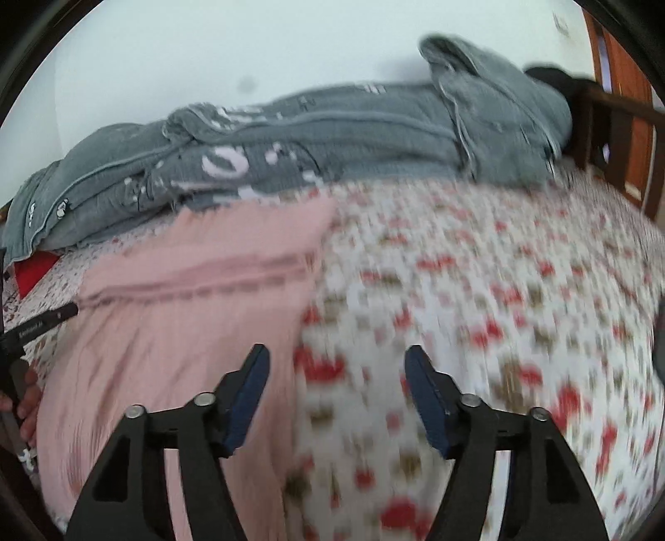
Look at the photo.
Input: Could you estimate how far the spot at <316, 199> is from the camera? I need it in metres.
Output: Approximately 0.326 m.
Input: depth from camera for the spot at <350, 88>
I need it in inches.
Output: The spot at <350, 88> sits about 21.2 in away.
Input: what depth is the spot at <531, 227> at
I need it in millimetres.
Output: It's roughly 276 mm from the lens.
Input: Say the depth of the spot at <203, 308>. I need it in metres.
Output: It's about 0.204 m away.
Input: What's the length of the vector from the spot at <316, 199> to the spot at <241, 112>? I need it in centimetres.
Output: Approximately 40.8 cm.
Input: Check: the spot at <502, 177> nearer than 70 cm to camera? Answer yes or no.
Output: Yes
